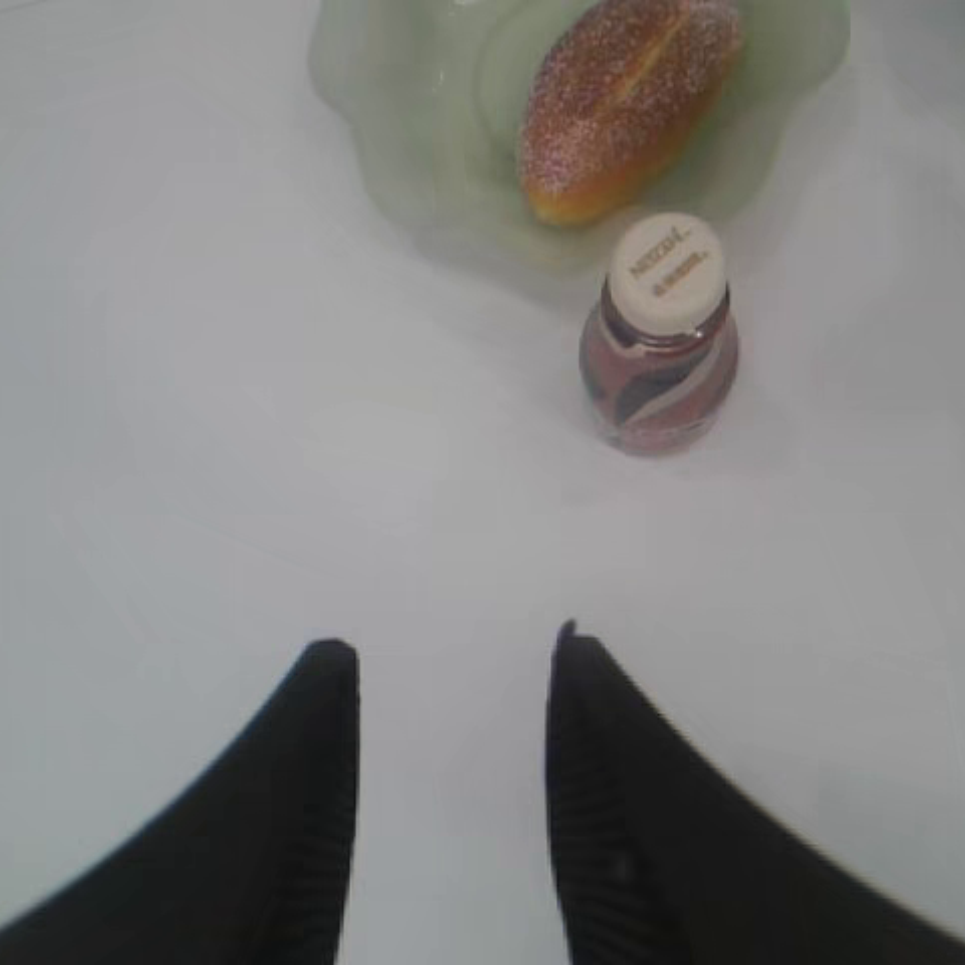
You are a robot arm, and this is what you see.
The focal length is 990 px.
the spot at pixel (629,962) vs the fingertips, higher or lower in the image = lower
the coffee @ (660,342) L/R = right
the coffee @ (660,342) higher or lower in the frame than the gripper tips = higher
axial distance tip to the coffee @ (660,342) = 18.1 cm
